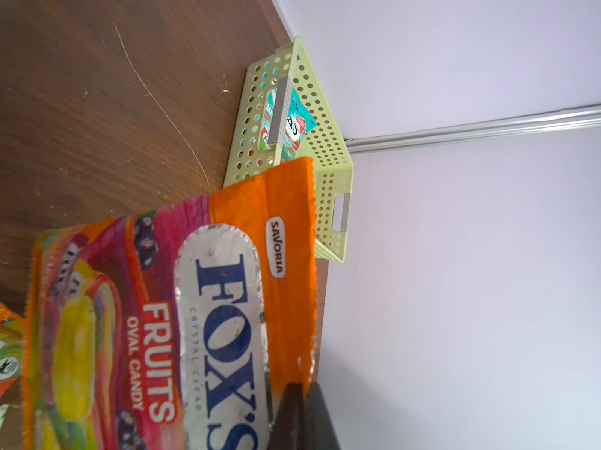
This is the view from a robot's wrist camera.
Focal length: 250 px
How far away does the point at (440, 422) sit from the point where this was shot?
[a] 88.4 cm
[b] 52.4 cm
b

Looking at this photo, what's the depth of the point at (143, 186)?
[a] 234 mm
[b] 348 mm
a

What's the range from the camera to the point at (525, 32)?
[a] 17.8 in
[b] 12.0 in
a

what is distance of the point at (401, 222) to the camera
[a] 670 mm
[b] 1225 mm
a

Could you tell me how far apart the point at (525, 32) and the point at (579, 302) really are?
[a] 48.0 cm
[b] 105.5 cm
a

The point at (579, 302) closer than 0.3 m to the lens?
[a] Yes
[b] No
b

